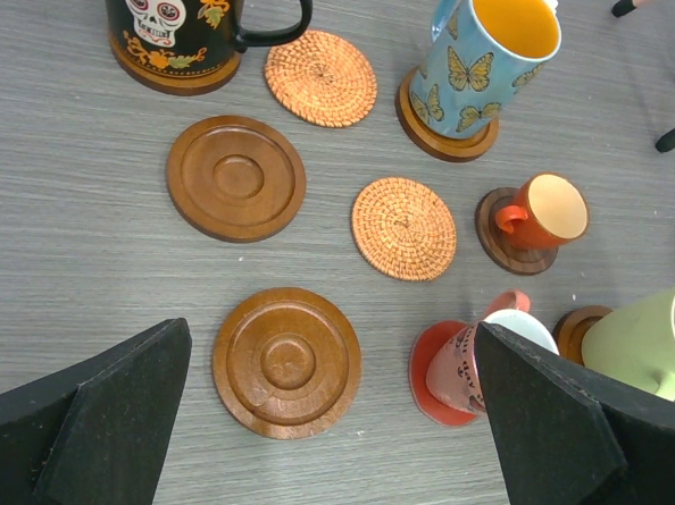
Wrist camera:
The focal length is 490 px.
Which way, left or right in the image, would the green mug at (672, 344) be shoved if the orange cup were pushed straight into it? Right.
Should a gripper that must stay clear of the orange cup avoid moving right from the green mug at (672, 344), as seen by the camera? No.
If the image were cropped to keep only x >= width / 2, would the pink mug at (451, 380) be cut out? No.
